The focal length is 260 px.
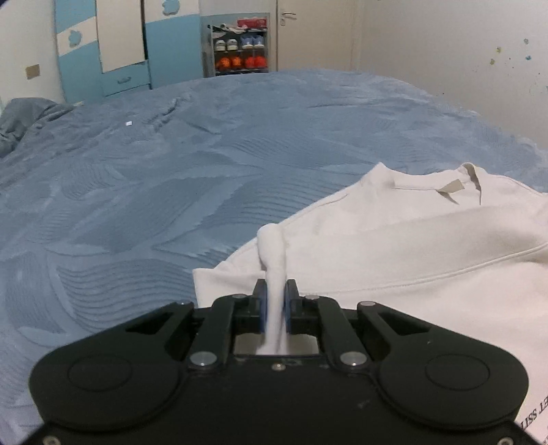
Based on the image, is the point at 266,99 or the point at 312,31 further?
the point at 312,31

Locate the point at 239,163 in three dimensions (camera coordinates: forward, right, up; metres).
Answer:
(0.290, -0.050, 0.072)

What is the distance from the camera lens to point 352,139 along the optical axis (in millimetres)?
341

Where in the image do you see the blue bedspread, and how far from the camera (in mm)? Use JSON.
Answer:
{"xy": [171, 171], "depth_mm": 291}

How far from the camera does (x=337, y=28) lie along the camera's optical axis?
1.885m

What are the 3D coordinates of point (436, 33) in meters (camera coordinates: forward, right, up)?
(1.139, 1.058, 1.324)

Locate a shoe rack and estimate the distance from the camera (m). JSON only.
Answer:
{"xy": [240, 45], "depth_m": 1.694}

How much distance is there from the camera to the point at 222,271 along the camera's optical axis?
0.539 ft

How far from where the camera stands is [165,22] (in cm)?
117.5

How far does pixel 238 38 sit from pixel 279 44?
16.35 inches

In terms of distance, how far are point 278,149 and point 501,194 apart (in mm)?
303

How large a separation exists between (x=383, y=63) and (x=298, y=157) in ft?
7.065

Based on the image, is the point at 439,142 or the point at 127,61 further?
the point at 127,61

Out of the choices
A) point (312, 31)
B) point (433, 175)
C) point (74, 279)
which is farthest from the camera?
point (312, 31)

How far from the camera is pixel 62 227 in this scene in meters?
0.222

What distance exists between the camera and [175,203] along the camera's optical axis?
24.3 centimetres

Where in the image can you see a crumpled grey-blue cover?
(24,120)

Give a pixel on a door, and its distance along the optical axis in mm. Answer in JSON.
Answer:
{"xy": [308, 34], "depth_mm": 1885}

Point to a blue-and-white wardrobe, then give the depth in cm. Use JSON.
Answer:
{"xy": [120, 51], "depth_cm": 118.8}

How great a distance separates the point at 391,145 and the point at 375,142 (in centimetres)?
2.3

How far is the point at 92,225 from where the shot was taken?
223 millimetres

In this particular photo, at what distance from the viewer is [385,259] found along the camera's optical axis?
168 mm

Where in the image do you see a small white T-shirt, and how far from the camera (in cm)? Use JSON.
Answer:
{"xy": [404, 240], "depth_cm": 17.6}
